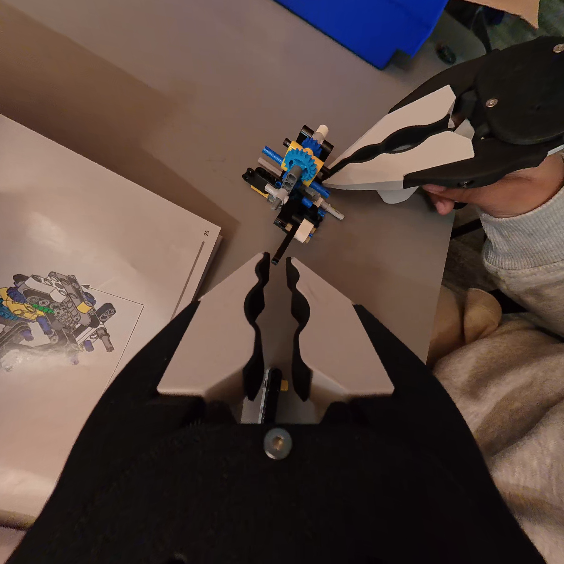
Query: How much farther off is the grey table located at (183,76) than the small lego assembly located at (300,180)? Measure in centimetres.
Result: 3.9
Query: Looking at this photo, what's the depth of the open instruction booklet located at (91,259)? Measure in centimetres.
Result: 12.8
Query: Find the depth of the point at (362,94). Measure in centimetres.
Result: 25.1
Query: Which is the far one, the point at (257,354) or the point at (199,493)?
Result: point at (257,354)
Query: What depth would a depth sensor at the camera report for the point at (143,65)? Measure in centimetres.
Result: 18.9
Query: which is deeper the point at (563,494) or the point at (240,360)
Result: point at (563,494)
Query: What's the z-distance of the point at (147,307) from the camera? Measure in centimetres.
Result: 14.3
